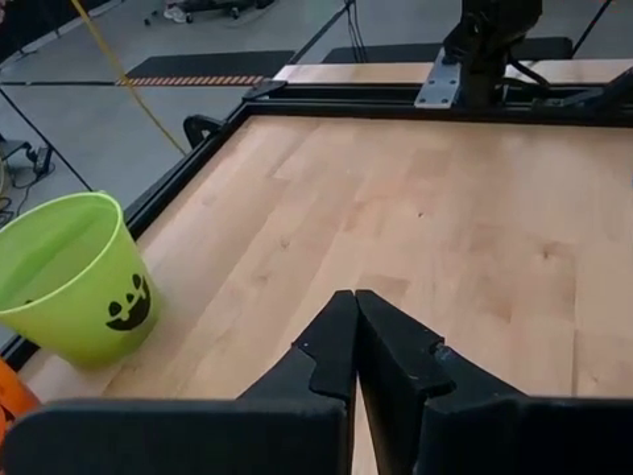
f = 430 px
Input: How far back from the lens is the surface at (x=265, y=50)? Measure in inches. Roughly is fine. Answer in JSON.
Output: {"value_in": 133}
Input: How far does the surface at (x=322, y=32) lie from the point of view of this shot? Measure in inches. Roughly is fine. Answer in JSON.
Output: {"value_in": 127}
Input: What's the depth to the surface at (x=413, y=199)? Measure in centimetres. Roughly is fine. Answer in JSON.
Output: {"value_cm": 49}
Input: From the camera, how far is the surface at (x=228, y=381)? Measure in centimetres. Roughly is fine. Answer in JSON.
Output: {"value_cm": 37}
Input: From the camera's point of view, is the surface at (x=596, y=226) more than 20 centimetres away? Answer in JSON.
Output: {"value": true}
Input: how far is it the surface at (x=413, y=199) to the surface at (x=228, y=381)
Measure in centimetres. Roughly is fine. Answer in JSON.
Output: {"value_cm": 28}
